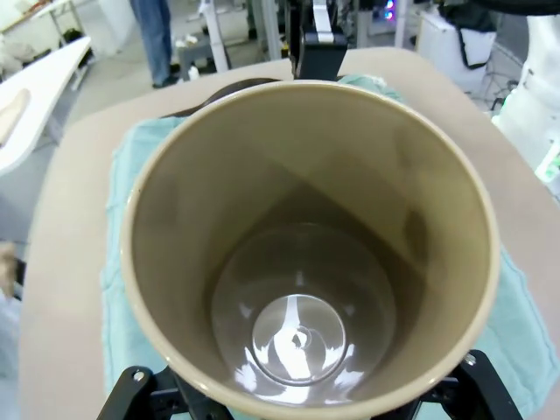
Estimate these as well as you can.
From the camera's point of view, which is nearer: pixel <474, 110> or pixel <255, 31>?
Pixel <474, 110>
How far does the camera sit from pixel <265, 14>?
Around 1.51 meters
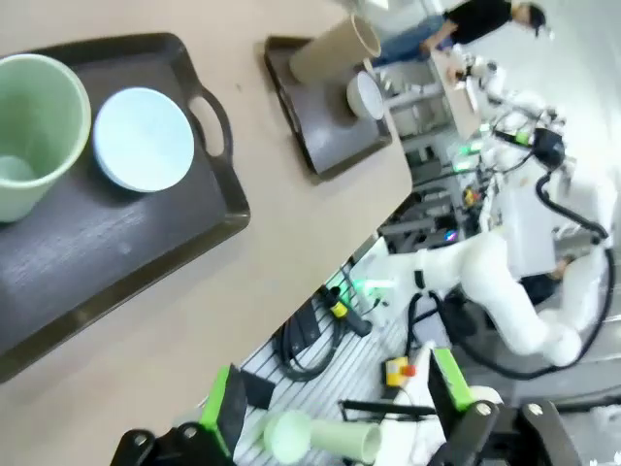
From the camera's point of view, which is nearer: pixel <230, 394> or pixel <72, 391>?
Pixel <230, 394>
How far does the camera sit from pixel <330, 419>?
Around 0.77 meters
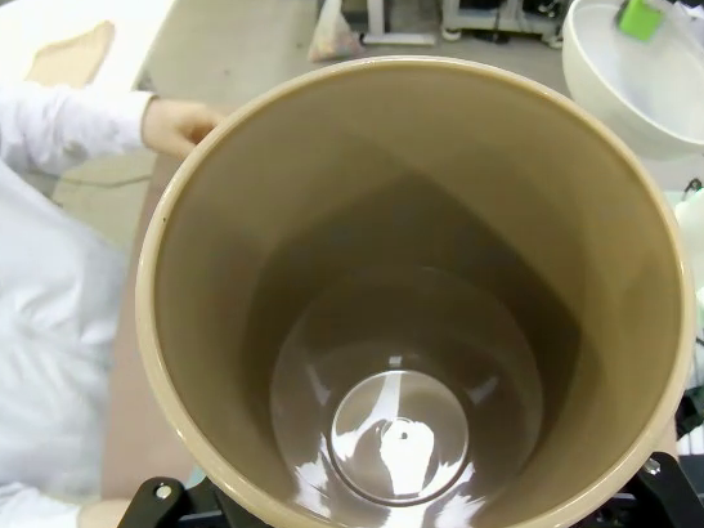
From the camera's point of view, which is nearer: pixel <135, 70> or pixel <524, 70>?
Pixel <135, 70>
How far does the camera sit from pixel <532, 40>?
Around 1.89 meters
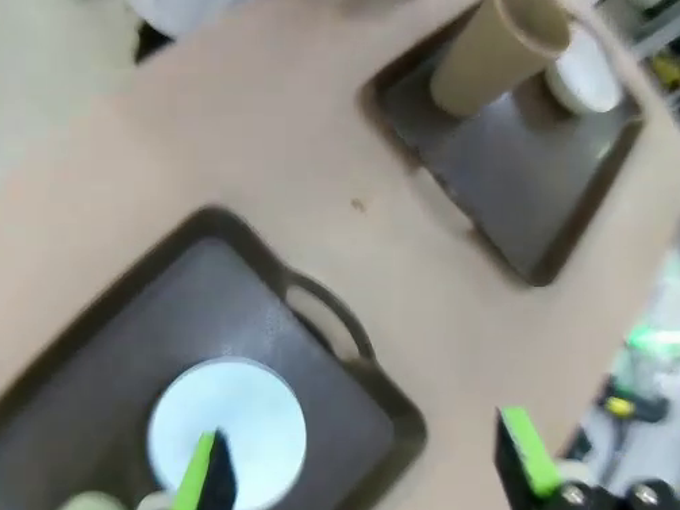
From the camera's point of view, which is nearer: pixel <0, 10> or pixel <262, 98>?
Pixel <262, 98>
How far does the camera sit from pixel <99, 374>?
Around 0.36 meters
